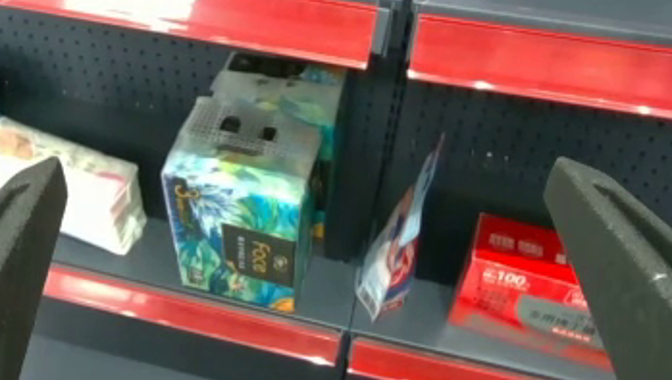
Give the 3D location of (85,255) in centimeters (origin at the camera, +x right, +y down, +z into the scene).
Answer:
(-28.6, 7.5, 68.5)

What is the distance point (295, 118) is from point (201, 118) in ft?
0.299

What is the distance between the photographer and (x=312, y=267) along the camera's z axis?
0.720m

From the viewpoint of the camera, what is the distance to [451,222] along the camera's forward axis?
0.801 meters

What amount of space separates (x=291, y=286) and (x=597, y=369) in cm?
32.2

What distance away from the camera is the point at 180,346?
1.059m

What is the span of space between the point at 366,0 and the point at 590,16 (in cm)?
13.0

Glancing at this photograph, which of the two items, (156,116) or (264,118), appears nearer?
(264,118)

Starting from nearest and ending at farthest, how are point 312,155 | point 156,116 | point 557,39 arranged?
1. point 557,39
2. point 312,155
3. point 156,116

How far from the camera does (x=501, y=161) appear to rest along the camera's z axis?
81.2 centimetres

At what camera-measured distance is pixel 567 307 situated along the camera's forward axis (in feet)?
2.067

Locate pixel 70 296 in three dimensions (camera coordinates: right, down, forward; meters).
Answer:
(-0.305, 0.122, 0.685)

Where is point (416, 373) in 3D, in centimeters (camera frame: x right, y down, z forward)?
(8.1, 19.1, 66.3)

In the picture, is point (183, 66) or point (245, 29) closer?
point (245, 29)

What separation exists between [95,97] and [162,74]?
0.399ft

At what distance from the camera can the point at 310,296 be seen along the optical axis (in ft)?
2.270

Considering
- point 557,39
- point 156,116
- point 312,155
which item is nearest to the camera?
point 557,39

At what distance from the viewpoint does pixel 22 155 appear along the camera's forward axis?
67.5 cm

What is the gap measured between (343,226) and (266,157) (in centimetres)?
21.5

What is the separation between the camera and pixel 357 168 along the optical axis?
0.812 meters

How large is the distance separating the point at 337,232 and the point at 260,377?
0.406 meters

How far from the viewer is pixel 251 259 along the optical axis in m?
0.613

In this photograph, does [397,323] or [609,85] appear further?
[397,323]
